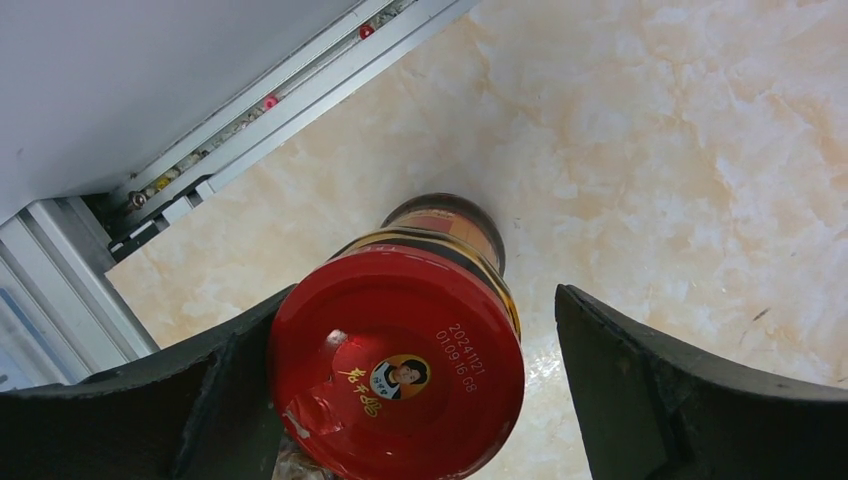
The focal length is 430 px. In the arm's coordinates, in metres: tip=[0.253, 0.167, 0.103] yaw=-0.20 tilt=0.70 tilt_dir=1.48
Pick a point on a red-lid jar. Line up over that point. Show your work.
Red-lid jar: pixel (395, 365)
Going straight down, the gripper lands at: (431, 296)
Gap right in the picture ≈ -0.005 m
Gap up in the picture ≈ -0.002 m
Picture right, in the arm's axes = (cos(yaw), sin(yaw)) = (cos(-0.20), sin(-0.20)) = (0.980, -0.199)
Picture up, in the arm's axes = (-sin(yaw), cos(yaw)) = (0.199, 0.980)
Move = gap right * picture right + gap up * picture up = -0.005 * (0.980, -0.199) + (-0.002) * (0.199, 0.980) = (-0.005, -0.001) m
New position = tip + move = (0.253, 0.167) + (-0.005, -0.001) = (0.248, 0.166) m
Distance to move = sqrt((-0.005)^2 + (-0.001)^2) = 0.005 m
Already lined up (within 0.02 m)? 0.005 < 0.02, so yes
